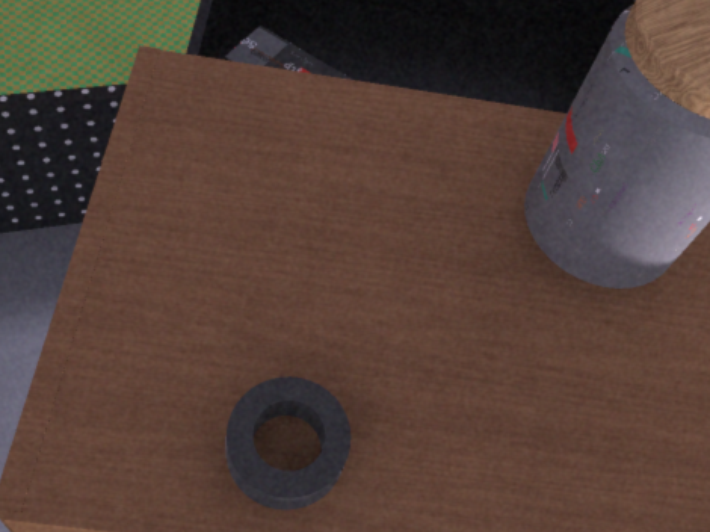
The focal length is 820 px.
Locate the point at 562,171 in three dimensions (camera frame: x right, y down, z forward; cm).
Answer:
(10.5, -4.8, 41.4)

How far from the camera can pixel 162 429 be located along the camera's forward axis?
0.379 metres

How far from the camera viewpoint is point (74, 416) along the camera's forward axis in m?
0.377

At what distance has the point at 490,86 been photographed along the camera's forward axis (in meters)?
0.684

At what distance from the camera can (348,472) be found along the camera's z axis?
38.1 centimetres

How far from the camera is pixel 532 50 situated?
0.714m

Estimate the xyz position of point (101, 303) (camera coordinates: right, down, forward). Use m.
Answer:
(-0.125, 0.018, 0.407)

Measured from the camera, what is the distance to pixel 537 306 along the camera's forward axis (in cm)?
44.2

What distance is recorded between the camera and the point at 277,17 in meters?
0.691

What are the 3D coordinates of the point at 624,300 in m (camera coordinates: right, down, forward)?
(0.147, 0.018, 0.451)

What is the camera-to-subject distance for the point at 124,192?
17.40 inches

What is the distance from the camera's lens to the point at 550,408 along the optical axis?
1.351ft
